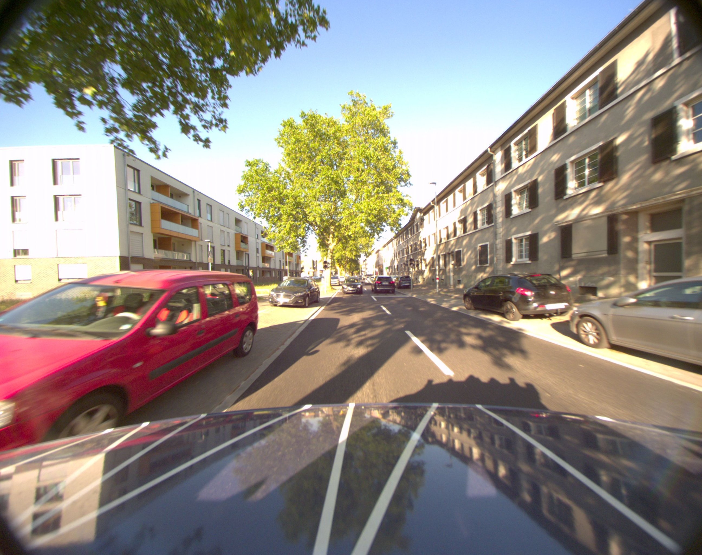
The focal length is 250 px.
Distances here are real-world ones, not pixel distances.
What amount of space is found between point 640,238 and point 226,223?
4312 centimetres

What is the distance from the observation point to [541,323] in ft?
25.8

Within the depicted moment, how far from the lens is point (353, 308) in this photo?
495 inches

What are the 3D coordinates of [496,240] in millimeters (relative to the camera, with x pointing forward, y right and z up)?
(16609, 9726, 2673)

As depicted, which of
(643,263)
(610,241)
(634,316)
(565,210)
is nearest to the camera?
(634,316)

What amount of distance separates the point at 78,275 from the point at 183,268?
986 centimetres

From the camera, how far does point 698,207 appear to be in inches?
269

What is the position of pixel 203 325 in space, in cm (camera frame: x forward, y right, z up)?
(358, -216, -66)

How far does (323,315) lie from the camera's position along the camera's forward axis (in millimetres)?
10942

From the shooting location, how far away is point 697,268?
6868 mm

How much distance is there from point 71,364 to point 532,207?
17.0 meters

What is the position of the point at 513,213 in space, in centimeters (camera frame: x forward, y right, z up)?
(1480, 968, 398)

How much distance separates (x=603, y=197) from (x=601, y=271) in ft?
9.47

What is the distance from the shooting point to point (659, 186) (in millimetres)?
7818

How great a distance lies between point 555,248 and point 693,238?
4932 mm

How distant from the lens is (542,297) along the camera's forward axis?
720 centimetres

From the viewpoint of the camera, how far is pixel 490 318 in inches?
358

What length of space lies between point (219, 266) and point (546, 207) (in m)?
38.0

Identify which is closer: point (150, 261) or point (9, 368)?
point (9, 368)

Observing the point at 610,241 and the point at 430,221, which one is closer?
the point at 610,241

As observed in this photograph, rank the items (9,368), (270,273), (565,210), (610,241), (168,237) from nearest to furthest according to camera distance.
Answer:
(9,368) → (610,241) → (565,210) → (168,237) → (270,273)

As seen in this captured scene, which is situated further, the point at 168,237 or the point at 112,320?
the point at 168,237

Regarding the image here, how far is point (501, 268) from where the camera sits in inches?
635
